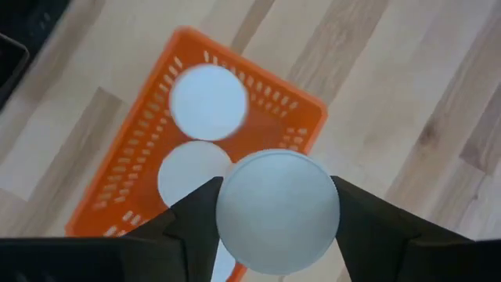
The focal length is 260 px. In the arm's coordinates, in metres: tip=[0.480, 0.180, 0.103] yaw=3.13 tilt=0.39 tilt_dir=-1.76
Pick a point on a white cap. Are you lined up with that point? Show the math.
White cap: pixel (275, 211)
Spot straight below the gripper: (275, 185)
Gap right in the picture ≈ -0.003 m
Gap up in the picture ≈ -0.006 m
Picture right, in the arm's axes = (cos(yaw), sin(yaw)) = (cos(3.13), sin(3.13)) = (-1.000, 0.012)
Picture up, in the arm's axes = (-sin(yaw), cos(yaw)) = (-0.012, -1.000)
Move = gap right × picture right + gap up × picture up = -0.003 × (-1.000, 0.012) + (-0.006) × (-0.012, -1.000) = (0.003, 0.006) m
Target = tip + move = (0.480, 0.180) + (0.003, 0.006) = (0.483, 0.186) m
Length of the move = √(0.003² + 0.006²) = 0.007 m
Lined up (within 0.02 m)? 0.007 < 0.02, so yes
